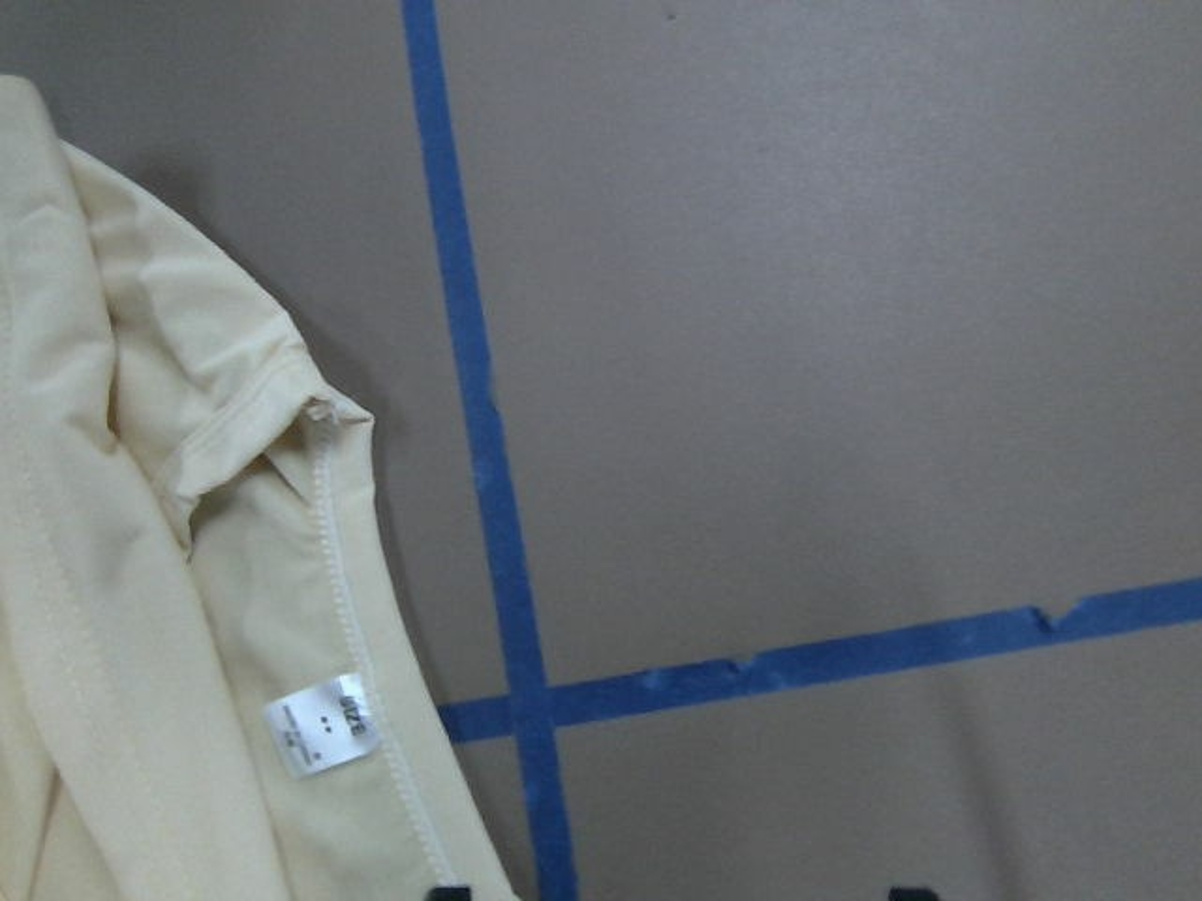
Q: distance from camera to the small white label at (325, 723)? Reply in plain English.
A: From the lens, the small white label at (325, 723) is about 8.7 in away.
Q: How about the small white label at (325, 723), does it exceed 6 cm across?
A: no
